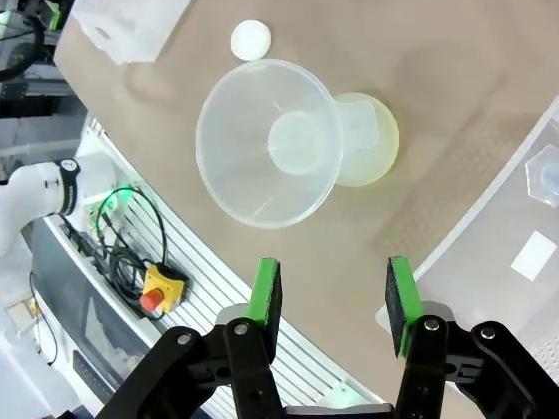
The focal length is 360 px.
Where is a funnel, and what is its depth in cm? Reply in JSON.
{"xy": [275, 138], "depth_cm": 26.0}
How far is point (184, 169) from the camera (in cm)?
50.0
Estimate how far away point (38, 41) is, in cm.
42.1
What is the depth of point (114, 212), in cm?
74.2
